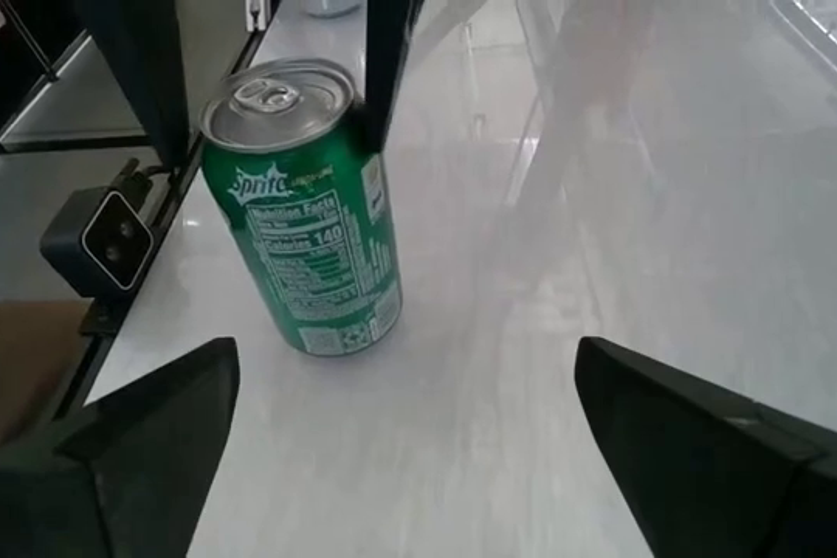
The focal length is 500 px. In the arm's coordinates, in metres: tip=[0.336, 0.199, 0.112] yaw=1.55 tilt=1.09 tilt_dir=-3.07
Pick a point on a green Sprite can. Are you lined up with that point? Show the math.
Green Sprite can: at (309, 210)
Going straight down, the gripper lands at: (446, 517)
Gap right in the picture ~ -0.031 m
Gap up in the picture ~ 0.068 m
Picture right, in the arm's axes = (cos(yaw), sin(yaw)) = (cos(1.55), sin(1.55)) = (0.021, 1.000)
Picture up, in the arm's axes = (-sin(yaw), cos(yaw)) = (-1.000, 0.021)
Move = gap right * picture right + gap up * picture up = -0.031 * (0.021, 1.000) + 0.068 * (-1.000, 0.021) = (-0.069, -0.030) m
New position = tip + move = (0.336, 0.199) + (-0.069, -0.030) = (0.267, 0.169) m
Distance to move = sqrt((-0.069)**2 + (-0.030)**2) = 0.075 m
Lined up (within 0.02 m)? 0.075 >= 0.02, so no
